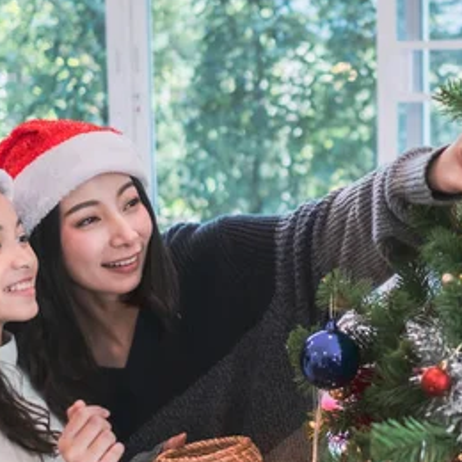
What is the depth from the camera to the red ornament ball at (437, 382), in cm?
117.5
